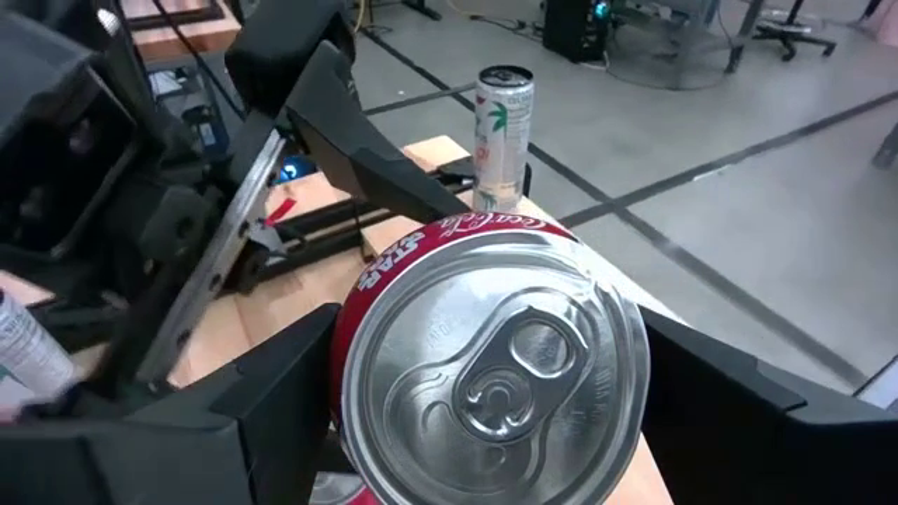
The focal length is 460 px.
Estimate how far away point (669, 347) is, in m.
0.083
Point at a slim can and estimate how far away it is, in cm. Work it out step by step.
Position in the image: (503, 112)
Edges: (476, 138), (528, 139)
Apparent size = √((528 − 476)² + (139 − 138)²) = 52 px
Real size ≈ 5.3 cm
Distance = focal length × real size / apparent size = 460 × 5.3 / 52 = 46.9 cm
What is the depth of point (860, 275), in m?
1.648
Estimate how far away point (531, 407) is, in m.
0.075
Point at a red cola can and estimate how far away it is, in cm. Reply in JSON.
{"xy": [491, 348], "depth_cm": 7.5}
